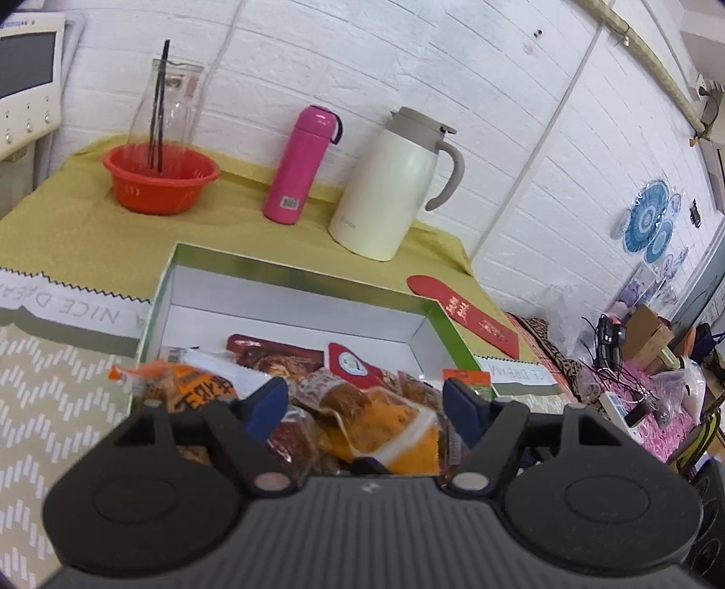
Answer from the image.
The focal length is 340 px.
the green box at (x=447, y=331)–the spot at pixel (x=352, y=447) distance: 20 cm
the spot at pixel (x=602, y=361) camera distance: 93 cm
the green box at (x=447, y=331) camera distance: 35 cm
